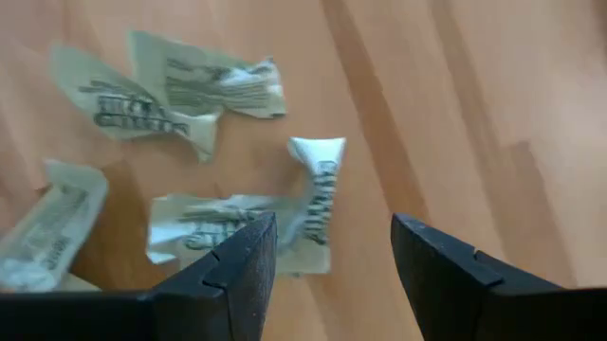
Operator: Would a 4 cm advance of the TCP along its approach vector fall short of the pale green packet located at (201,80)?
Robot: no
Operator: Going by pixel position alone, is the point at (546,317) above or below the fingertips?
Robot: below
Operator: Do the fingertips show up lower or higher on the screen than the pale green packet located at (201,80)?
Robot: lower
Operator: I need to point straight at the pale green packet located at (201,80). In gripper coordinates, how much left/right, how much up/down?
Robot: left: 5.0 cm, then up: 4.7 cm
